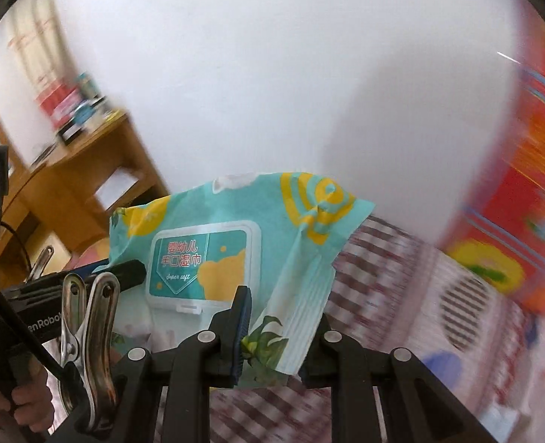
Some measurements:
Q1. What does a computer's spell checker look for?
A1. Misspelled words

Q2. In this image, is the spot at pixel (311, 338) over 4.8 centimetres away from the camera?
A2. Yes

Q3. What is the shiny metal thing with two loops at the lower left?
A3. It looks like the handles of a pair of metal scissors.

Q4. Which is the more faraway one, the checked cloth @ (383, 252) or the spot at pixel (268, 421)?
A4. The checked cloth @ (383, 252)

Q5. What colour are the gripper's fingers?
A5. The gripper's fingers are black.

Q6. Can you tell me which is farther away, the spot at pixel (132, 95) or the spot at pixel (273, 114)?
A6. The spot at pixel (132, 95)

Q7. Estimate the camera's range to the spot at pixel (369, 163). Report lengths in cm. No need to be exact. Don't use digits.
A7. Twenty-three centimetres

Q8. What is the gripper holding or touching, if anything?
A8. A crinkly plastic packet

